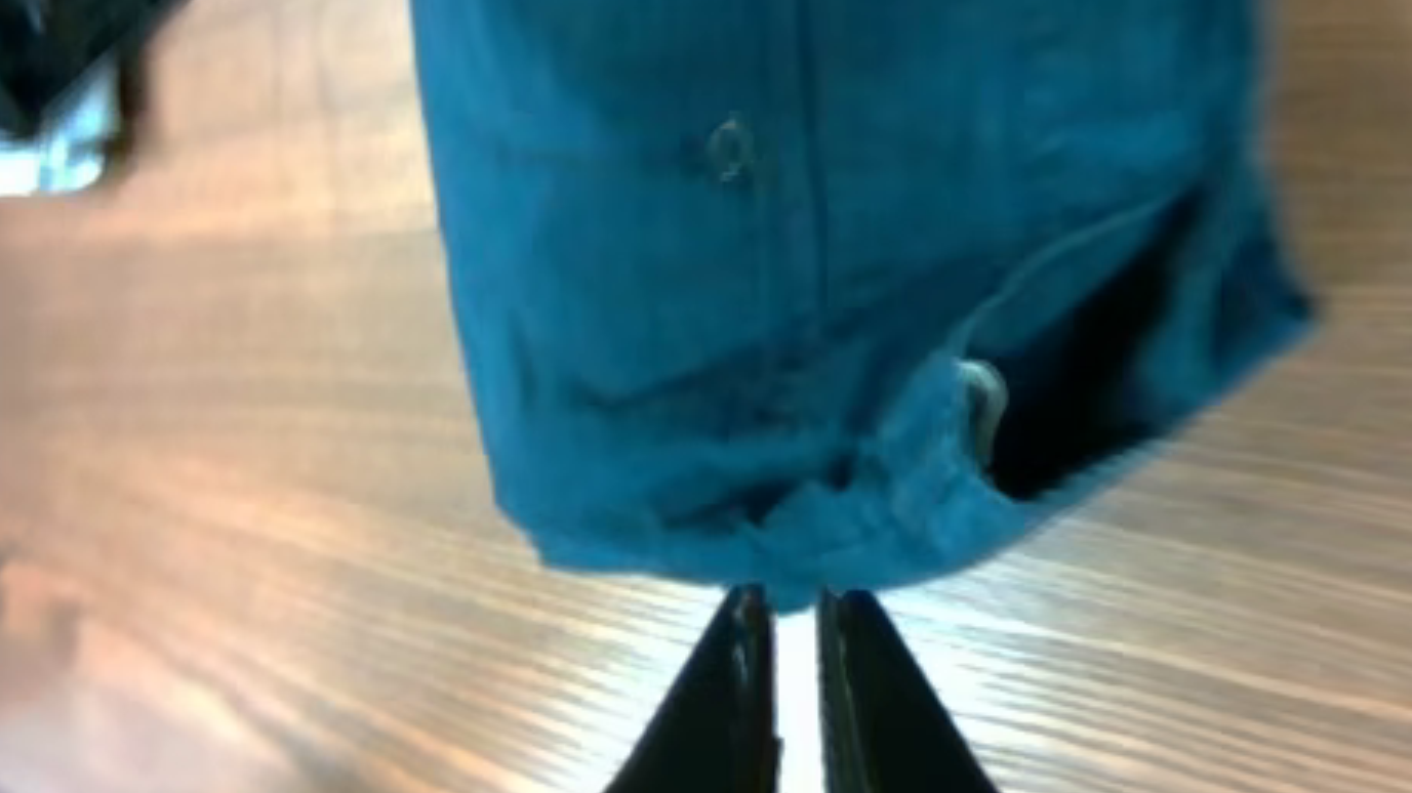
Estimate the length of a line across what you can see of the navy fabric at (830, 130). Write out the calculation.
True size ≈ 22.8 cm
Opposite edges: (439, 190), (1257, 66)
Apparent size = √((1257 - 439)² + (190 - 66)²) = 827 px
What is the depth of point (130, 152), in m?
0.538
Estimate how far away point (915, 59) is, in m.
0.245
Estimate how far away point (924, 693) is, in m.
0.071
